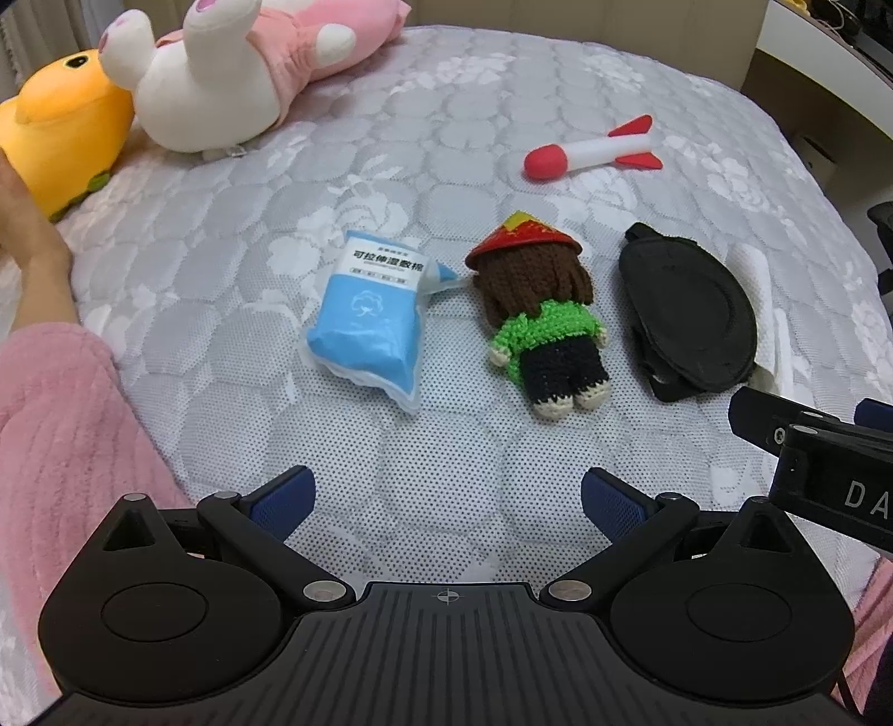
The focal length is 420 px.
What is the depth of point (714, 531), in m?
0.075
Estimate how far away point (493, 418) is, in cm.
25.9
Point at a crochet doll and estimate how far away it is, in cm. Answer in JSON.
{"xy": [534, 286], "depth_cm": 24.6}
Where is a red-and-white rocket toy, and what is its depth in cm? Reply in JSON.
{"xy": [628, 144], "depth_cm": 36.5}
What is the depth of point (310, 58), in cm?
34.4
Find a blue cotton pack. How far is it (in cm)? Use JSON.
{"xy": [367, 331], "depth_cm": 23.8}
